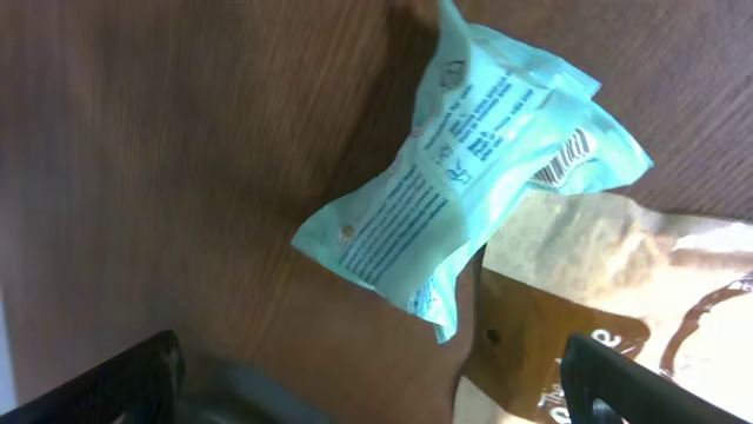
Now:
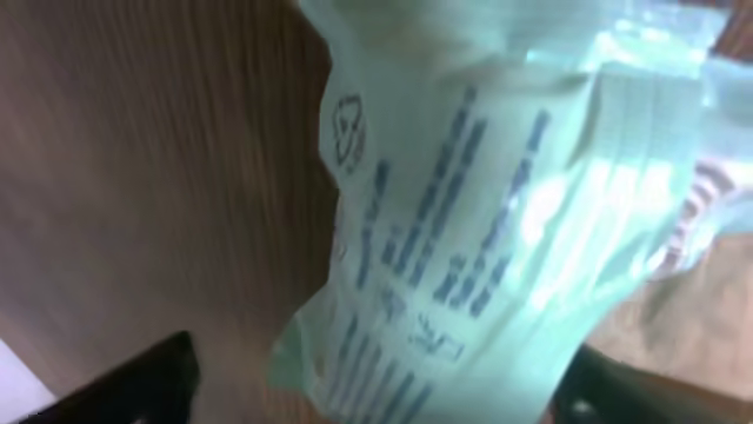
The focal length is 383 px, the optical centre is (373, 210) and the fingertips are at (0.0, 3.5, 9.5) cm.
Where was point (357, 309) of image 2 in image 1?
[418, 161]
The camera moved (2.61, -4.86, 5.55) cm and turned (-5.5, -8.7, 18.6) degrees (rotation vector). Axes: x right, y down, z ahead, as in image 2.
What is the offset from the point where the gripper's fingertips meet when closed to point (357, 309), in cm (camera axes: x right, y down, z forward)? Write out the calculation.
In image 1: (418, 161)
Lens distortion: small
Corrected for the turn = (418, 161) rotated by (5.5, 8.7, -18.6) degrees = (454, 100)
Disparity in y = 100 − 309 = -209 px
Pixels from centre = 100 − 210 = -110 px
Depth = (focal length × move down − pixels from centre × move ahead) / disparity = (383 × (-4.86) − (-110) × 5.55) / (-209) = (-1861.38 − (-610.5)) / (-209) = -1250.88 / (-209) = 6.0 cm
Right of the camera = (x − centre x) × depth / focal length = (357 − 373) × 6.0 / 383 = -0.3 cm
Down from the camera = (y − centre y) × depth / focal length = (309 − 210) × 6.0 / 383 = 1.6 cm
Offset = (right, down, depth) − fingertips = (-0.3, 1.6, 6.0) − (0.0, 3.5, 9.5) = (-0.3, -1.9, -3.5) cm
Between the fingers? no
